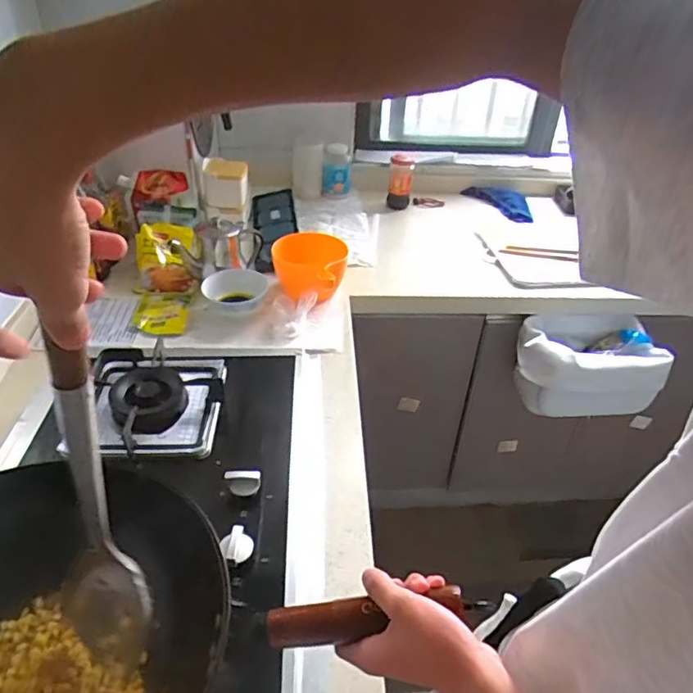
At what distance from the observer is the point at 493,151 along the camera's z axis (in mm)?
1675

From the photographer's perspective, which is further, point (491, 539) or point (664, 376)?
point (491, 539)

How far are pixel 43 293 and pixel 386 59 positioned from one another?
0.578 feet

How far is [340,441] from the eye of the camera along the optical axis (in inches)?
32.84

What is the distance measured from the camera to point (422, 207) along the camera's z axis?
152.5 cm

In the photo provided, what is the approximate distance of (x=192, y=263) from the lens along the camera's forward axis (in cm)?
109.3

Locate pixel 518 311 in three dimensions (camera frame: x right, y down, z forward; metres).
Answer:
(0.378, -0.077, 1.224)

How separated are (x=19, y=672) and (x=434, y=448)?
1174mm

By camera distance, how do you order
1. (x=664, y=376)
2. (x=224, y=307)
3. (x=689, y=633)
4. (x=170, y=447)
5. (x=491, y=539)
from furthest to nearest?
(x=491, y=539) > (x=664, y=376) > (x=224, y=307) > (x=170, y=447) > (x=689, y=633)

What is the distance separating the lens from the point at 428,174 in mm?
1587

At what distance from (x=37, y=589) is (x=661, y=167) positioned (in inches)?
24.45

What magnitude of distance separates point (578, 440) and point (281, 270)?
963 millimetres

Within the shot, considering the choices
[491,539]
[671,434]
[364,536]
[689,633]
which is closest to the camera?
[689,633]

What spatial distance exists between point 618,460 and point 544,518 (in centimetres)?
31.3

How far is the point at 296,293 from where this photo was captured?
1.10m

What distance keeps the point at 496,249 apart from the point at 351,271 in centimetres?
36.4

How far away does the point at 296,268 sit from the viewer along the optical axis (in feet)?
3.45

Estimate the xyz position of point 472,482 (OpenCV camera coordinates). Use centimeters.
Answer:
(36.7, 39.6, 162.0)

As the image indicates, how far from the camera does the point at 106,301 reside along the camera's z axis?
3.544 feet

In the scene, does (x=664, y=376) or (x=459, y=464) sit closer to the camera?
(x=664, y=376)

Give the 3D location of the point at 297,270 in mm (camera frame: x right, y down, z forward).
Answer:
(-93, -144, 1058)

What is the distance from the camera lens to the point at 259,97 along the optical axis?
24.3 cm

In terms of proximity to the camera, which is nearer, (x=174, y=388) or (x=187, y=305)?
(x=174, y=388)
